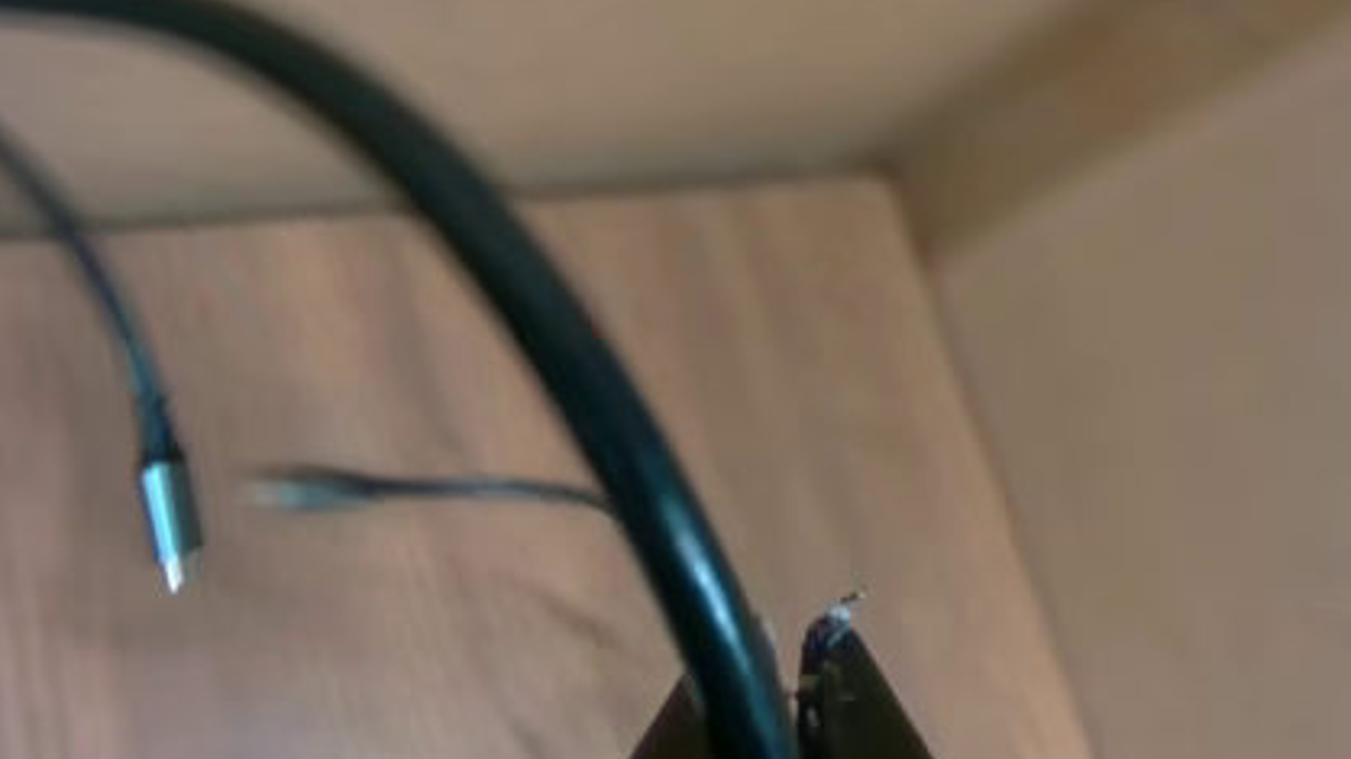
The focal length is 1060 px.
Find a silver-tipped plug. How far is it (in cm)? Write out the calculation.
Pixel: (163, 476)
Edges: (161, 460), (185, 580)
Span in the image = sqrt((185 - 161)^2 + (580 - 460)^2) = 122 px
Real span ≈ 3.8 cm
Distance from the camera = focal length * real span / span in the image = 1060 * 3.8 / 122 = 33.0 cm
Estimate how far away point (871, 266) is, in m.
0.531
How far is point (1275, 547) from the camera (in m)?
0.421
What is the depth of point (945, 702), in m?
0.460
